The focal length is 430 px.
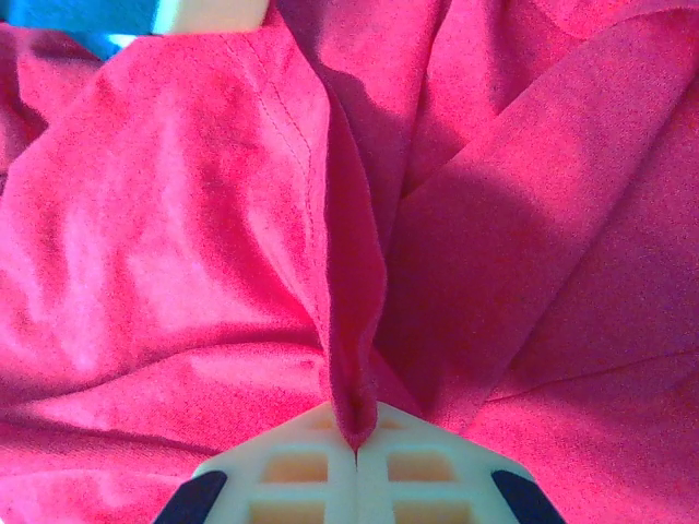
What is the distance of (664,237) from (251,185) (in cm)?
12.5

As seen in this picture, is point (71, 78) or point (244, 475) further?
point (71, 78)

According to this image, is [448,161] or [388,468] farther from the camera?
[448,161]

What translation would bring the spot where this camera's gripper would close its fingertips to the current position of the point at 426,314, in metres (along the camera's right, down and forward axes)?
(0.021, -0.020, 0.035)

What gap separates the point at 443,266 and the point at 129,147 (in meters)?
0.118

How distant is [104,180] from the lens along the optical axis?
153 millimetres

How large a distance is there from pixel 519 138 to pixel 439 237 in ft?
0.121

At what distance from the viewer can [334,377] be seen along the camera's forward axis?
0.088 metres

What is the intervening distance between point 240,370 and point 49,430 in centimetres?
7.6

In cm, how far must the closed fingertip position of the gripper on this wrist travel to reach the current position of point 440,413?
4.0

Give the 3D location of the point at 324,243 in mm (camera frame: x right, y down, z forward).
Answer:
(-7, -6, 118)

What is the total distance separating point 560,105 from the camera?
0.122m

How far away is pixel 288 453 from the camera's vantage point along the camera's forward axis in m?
0.071

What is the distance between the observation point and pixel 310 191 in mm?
130

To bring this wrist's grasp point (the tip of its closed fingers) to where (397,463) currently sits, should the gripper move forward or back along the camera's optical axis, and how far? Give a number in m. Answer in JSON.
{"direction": "back", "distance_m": 0.023}

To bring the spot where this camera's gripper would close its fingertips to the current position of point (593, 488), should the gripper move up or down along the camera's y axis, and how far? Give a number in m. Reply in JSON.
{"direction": "down", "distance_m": 0.028}

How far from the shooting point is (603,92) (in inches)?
4.74

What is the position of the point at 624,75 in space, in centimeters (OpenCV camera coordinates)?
(7.7, -5.4, 12.0)

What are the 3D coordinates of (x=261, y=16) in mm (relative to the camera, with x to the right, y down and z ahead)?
(-30, -82, 140)

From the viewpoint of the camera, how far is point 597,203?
11.9 cm

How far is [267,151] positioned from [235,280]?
1.77 inches

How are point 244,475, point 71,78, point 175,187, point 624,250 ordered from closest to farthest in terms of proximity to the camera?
point 244,475 < point 624,250 < point 175,187 < point 71,78

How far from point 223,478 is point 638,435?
11.5 cm

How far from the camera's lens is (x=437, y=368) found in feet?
0.412

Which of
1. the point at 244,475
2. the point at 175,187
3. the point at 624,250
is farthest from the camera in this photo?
the point at 175,187

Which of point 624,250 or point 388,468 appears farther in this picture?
point 624,250

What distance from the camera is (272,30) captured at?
142 millimetres
